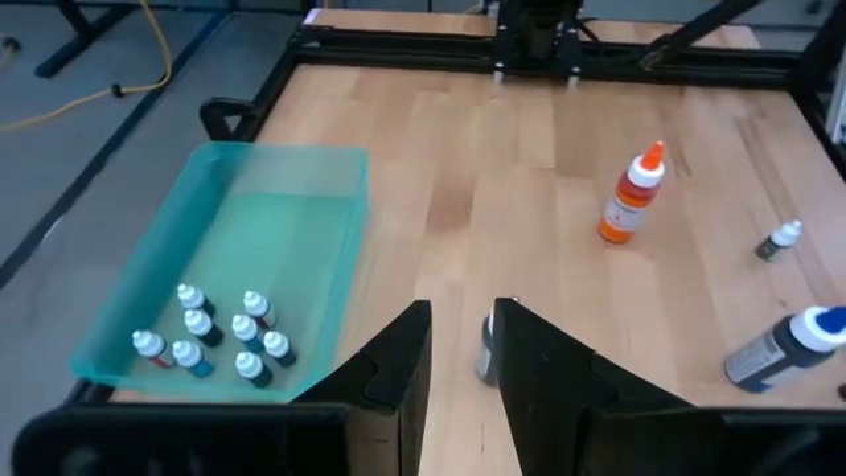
If the image were rotated 90 degrees clockwise, would the blue-capped bottle at pixel (x=803, y=339) be above or below the small white-capped bottle at pixel (x=257, y=304)? -> below
If the gripper drifted off the blue-capped bottle at pixel (x=803, y=339) and ended up over the small white-capped bottle at pixel (x=257, y=304), which way did it drift, right or left? -> left
